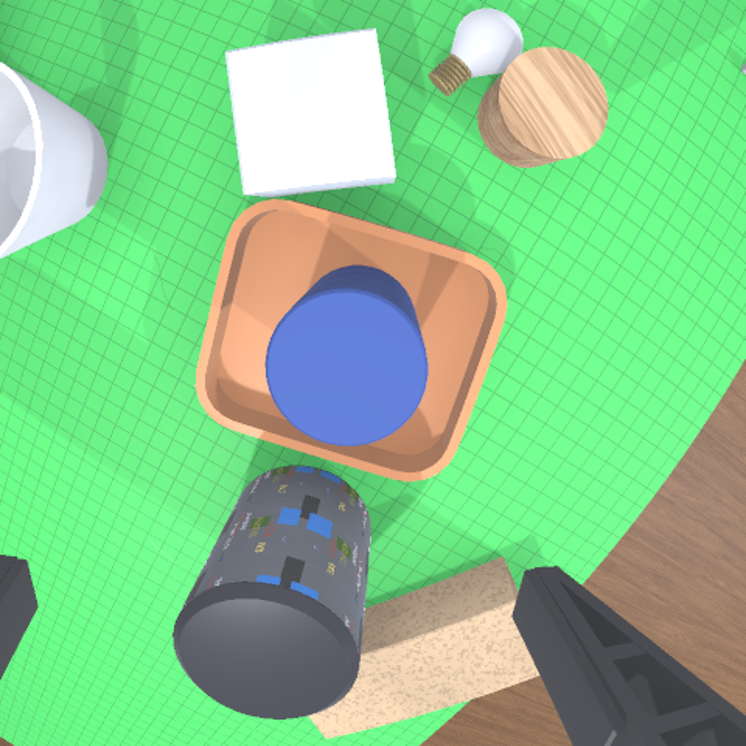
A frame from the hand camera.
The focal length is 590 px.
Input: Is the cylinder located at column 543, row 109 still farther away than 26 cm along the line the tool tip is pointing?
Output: nope
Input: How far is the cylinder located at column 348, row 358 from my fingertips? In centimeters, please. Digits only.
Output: 10.8
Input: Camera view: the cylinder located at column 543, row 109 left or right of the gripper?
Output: right
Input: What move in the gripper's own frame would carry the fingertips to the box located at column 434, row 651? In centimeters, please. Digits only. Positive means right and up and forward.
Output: [7.8, -15.4, 13.7]
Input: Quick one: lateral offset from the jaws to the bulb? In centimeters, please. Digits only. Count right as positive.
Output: 8.2
